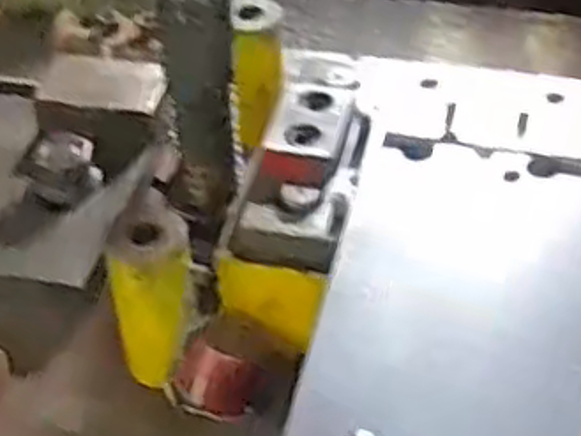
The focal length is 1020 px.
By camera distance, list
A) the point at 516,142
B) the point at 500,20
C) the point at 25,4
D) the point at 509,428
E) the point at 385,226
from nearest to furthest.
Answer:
1. the point at 509,428
2. the point at 385,226
3. the point at 516,142
4. the point at 25,4
5. the point at 500,20

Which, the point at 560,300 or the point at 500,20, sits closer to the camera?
the point at 560,300

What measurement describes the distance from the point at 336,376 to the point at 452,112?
0.194 m

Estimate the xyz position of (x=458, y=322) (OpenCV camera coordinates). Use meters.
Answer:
(0.077, 0.048, 0.465)

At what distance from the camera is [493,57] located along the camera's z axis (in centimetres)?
132.8

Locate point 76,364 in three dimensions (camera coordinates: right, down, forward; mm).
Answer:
(-117, 80, 549)

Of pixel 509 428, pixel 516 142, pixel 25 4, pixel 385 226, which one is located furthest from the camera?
pixel 25 4

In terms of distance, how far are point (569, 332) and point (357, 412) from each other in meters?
0.104

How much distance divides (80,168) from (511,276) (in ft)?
0.884

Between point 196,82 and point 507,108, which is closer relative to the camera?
point 196,82

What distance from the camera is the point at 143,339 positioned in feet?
1.669

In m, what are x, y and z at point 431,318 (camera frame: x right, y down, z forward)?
(0.065, 0.046, 0.466)

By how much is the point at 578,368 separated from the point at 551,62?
3.083 ft

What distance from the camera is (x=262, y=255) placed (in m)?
0.509

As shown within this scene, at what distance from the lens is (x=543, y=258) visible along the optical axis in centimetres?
48.6

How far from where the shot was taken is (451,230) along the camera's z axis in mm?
500

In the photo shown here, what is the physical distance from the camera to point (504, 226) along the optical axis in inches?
19.78

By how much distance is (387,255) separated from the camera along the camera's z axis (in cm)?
48.8

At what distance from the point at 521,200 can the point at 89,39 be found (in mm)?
374

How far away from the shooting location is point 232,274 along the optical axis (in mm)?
528

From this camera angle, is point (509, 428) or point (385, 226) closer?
point (509, 428)

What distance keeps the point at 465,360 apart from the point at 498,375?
0.016 m

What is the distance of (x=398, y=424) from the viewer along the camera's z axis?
42.9 centimetres
